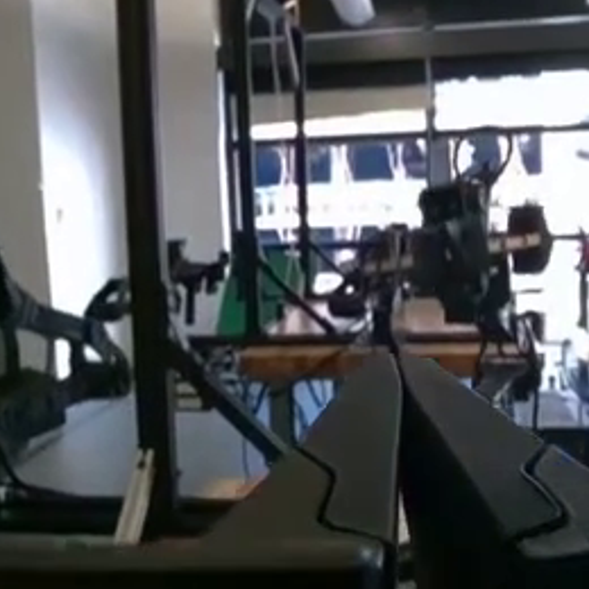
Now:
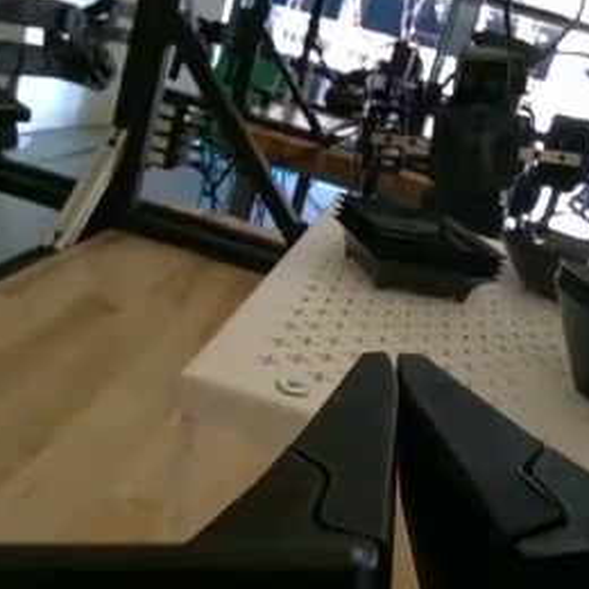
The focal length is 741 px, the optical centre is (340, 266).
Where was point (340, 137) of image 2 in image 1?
[355, 332]
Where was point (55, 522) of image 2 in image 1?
out of view
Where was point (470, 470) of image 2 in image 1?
on the gripper
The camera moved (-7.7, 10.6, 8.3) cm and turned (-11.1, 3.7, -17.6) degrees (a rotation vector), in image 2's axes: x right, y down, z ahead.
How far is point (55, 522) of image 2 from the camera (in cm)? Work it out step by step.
In image 1: out of view, so can't triangulate
Depth ≈ 34.9 cm
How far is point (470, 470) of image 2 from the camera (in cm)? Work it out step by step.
In image 1: it moves with the camera, so can't triangulate
Depth ≈ 7.0 cm
